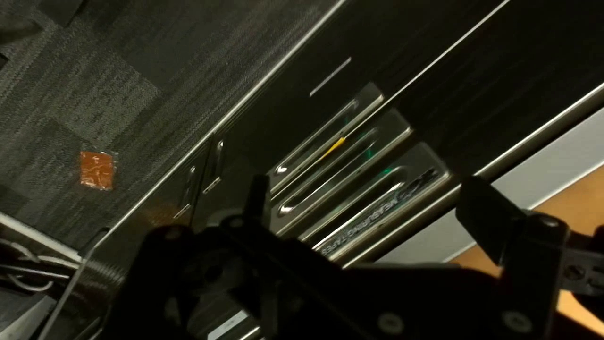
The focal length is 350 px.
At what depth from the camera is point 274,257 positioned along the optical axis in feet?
0.294

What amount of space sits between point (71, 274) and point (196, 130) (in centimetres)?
79.0

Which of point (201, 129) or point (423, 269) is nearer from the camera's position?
point (423, 269)

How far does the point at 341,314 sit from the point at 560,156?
0.731 feet

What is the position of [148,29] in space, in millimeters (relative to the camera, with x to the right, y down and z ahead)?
(-474, -437, 1065)

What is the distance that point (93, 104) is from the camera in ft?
3.818

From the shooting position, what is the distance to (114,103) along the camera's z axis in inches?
45.97

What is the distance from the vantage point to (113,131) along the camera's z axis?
1.216 m

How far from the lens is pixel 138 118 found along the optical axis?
47.26 inches

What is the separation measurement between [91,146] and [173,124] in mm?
305

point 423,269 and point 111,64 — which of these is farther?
point 111,64

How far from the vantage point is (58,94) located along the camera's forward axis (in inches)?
44.82

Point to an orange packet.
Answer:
[96, 170]

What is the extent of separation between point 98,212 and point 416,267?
1526 millimetres

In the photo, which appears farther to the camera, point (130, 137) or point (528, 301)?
point (130, 137)

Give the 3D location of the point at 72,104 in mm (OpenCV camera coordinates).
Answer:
(-769, -223, 1158)

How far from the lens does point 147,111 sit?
1.190 metres

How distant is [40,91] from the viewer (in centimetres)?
112.8
